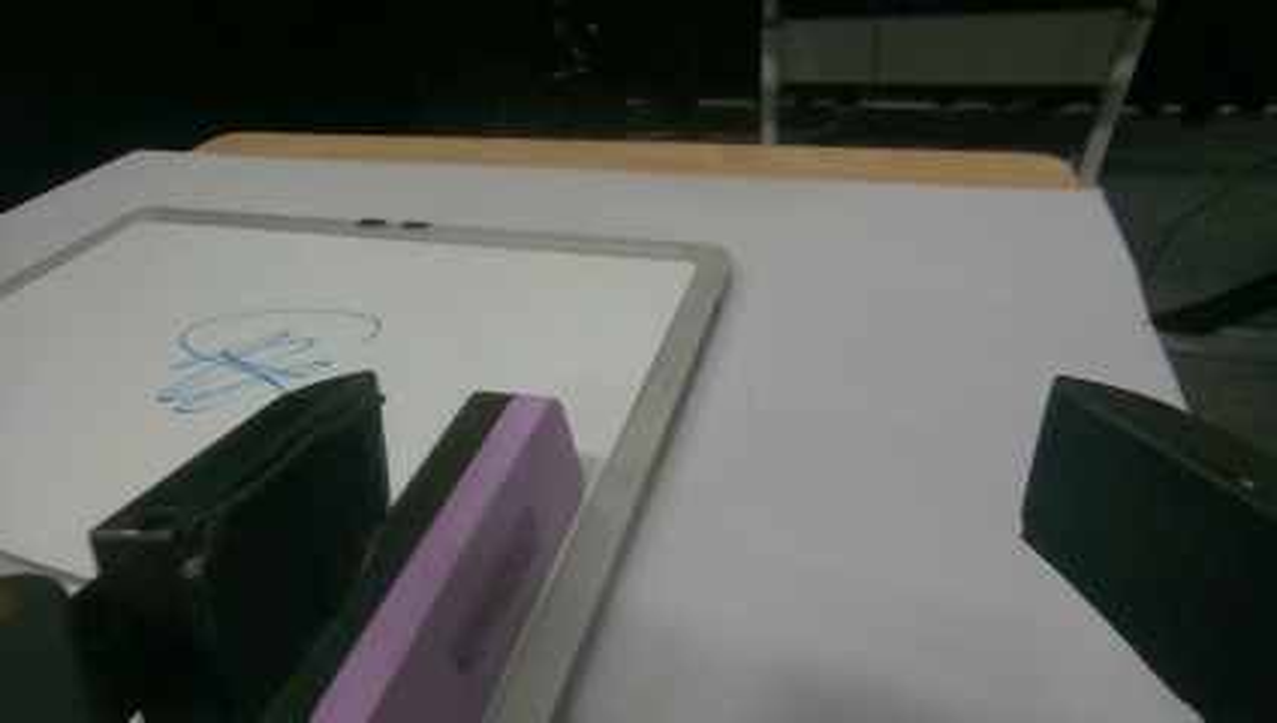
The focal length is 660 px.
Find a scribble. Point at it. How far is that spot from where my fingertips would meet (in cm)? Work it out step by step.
Where the fingertips would meet: at (689, 399), depth ≈ 11.2 cm
Scribble: at (260, 350), depth ≈ 32.9 cm
Ahead = object depth - fingertip depth = 32.9 - 11.2 = 21.7 cm
Right of the fingertips ≈ -19.9 cm
Down from the fingertips ≈ -1.2 cm
Total distance = √(ahead² + right² + down²) = √(21.7² + (-19.9)² + (-1.2)²) = 29.5 cm
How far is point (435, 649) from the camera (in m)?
0.157
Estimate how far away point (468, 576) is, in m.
0.169
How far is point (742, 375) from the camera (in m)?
0.282
